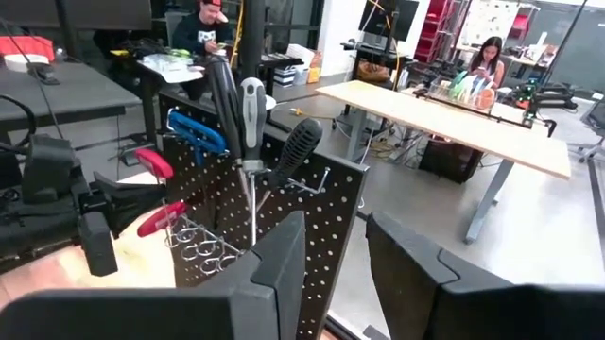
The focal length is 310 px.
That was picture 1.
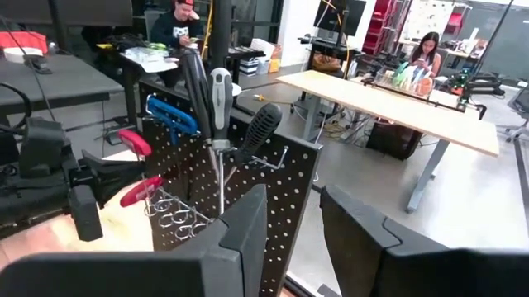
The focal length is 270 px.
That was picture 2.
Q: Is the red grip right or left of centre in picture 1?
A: left
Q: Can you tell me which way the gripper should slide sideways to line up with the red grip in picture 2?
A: left
